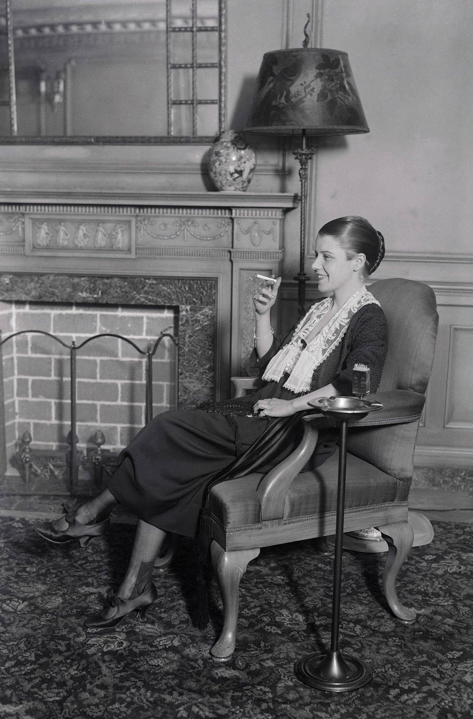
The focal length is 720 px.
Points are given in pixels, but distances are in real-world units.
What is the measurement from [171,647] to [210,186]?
2.16m

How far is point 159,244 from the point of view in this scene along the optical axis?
3.42 meters

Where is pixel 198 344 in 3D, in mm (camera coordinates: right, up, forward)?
(-185, 73, 3514)

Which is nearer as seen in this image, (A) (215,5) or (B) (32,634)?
(B) (32,634)

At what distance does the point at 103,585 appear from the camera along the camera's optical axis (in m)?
2.53

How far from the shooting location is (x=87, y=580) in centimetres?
257

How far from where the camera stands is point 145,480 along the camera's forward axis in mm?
2211

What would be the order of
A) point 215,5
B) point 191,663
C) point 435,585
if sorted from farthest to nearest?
point 215,5 > point 435,585 > point 191,663

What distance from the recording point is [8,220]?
3.50 meters

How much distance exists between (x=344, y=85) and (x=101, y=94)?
121 cm

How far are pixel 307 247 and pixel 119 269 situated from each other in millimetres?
917

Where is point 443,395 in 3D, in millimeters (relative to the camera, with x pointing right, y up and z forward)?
(1020, -177, 3537)

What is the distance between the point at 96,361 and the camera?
3.69 meters

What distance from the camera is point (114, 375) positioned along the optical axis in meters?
3.69

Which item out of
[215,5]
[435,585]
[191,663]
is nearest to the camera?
[191,663]

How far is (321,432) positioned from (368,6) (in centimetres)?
219

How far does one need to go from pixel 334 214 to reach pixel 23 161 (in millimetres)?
1560

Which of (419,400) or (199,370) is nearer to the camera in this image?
(419,400)

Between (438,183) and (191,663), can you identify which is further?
(438,183)

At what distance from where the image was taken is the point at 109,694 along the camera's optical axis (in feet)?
6.28

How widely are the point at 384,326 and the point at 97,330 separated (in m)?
1.84

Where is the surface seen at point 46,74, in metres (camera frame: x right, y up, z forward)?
(-0.92, 1.38, 3.47)

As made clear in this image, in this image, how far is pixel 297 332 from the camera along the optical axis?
2.59 meters
